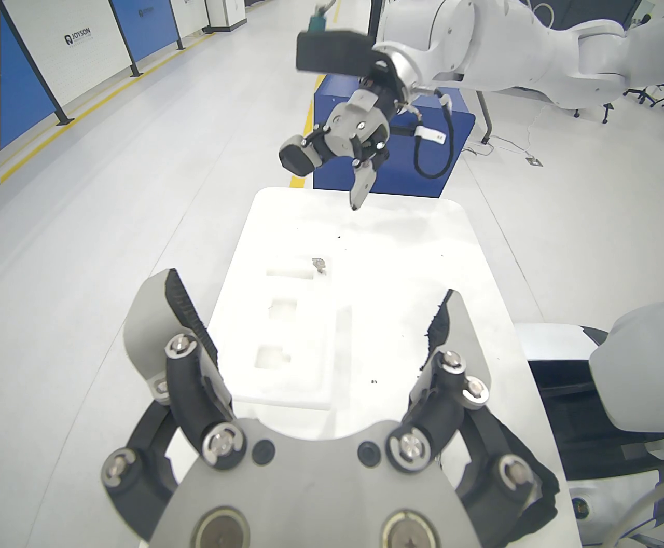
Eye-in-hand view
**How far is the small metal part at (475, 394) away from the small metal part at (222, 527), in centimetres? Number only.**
7.7

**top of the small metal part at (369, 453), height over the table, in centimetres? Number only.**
36.1

